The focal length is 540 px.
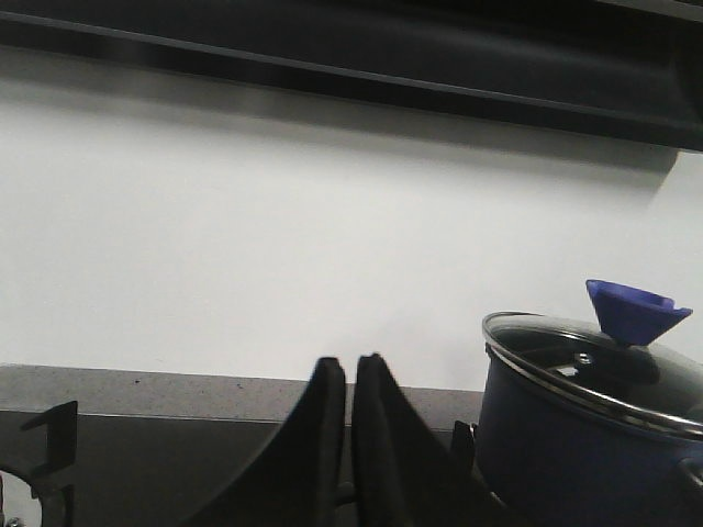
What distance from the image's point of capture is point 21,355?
0.55 metres

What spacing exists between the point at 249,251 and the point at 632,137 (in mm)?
398

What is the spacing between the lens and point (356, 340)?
1.972ft

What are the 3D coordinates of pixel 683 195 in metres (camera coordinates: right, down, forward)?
(0.376, -0.052, 0.621)

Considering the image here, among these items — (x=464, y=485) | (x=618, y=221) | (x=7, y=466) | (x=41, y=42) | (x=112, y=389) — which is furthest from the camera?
(x=618, y=221)

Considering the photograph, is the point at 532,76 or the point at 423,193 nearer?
the point at 532,76

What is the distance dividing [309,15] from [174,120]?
161mm

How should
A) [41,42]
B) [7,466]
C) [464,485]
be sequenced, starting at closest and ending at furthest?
[464,485]
[7,466]
[41,42]

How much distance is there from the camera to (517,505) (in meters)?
0.33

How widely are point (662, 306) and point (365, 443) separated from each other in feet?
1.08

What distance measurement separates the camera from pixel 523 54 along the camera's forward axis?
53.0 cm

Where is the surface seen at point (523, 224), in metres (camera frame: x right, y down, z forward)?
(0.189, -0.019, 0.600)

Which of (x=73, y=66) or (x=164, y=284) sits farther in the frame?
(x=164, y=284)

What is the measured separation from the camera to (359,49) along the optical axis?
1.597ft

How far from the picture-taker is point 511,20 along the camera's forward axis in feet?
1.76

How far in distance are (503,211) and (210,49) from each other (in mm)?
341

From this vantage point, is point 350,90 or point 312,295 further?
point 312,295

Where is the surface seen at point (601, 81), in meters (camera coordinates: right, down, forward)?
(0.247, -0.158, 0.541)

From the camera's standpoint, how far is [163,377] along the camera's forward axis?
57.2cm

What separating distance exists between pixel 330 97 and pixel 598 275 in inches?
14.60

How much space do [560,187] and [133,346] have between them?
488 mm

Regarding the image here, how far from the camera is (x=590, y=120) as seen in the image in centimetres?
52.0

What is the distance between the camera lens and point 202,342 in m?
0.58
